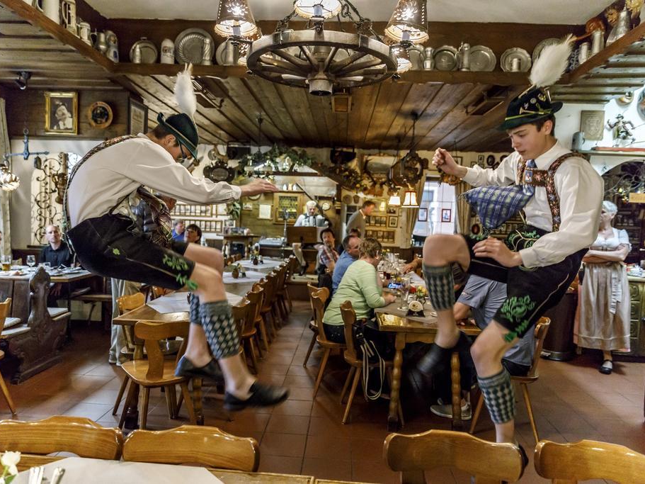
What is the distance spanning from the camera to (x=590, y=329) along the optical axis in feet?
20.3

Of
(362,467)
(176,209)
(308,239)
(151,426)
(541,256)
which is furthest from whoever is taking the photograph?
(176,209)

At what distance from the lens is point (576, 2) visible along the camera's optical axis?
459 cm

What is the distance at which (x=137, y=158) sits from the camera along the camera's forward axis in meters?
1.75

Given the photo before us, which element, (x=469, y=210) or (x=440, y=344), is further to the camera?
(x=469, y=210)

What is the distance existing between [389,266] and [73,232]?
5698 mm

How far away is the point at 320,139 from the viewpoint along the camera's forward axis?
407 inches

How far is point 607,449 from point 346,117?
6704 mm

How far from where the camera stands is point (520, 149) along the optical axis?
1856mm

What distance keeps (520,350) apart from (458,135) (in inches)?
236

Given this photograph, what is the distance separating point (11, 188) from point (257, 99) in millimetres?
3615

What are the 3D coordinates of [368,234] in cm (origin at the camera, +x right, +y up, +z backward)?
(119, 18, -1168)

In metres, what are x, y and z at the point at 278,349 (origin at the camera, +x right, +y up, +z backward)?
(-0.62, -1.51, -6.31)

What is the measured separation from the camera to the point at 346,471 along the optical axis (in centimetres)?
328

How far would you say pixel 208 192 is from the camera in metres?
1.75

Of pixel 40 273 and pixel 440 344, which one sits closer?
pixel 440 344

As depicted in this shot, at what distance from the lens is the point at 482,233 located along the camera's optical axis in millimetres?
1955

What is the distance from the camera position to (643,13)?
397cm

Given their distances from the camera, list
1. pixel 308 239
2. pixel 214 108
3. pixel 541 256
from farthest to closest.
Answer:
pixel 308 239, pixel 214 108, pixel 541 256

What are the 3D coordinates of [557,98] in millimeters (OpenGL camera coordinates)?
(2989, 1828, -5773)

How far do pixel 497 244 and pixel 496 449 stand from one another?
0.83 m

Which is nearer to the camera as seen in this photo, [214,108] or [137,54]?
[137,54]

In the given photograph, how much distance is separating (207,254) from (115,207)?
41 centimetres
